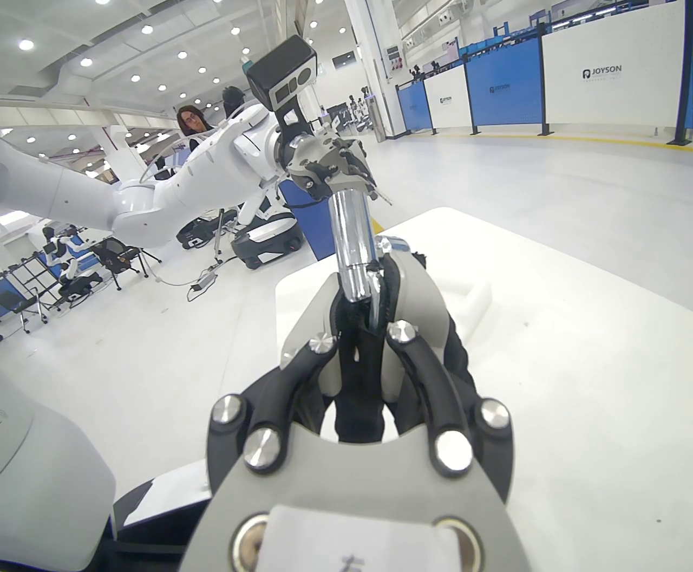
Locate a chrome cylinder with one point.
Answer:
(350, 244)

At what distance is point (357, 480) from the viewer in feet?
0.18

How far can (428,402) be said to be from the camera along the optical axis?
0.225ft

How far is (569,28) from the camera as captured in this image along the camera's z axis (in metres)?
2.33

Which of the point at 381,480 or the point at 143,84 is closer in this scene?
the point at 381,480

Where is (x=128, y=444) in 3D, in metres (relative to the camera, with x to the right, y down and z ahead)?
(-1.381, 1.021, 1.442)

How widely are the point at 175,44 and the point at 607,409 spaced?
722.2 cm

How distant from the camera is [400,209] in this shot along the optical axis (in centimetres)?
276.6

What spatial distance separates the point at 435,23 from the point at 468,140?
2969 millimetres

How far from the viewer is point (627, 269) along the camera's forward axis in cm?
119.3

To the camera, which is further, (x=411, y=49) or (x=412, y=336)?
(x=411, y=49)

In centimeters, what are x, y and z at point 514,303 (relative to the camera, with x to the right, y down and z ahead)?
(27.3, 4.7, 44.2)

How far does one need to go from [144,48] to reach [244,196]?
6.57 m

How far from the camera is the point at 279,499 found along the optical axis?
51mm

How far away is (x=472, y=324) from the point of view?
1.380 feet

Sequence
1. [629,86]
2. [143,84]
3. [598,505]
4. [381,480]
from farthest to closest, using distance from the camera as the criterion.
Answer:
[143,84], [629,86], [598,505], [381,480]

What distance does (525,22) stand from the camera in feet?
11.96

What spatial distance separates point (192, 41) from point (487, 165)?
599.4 cm
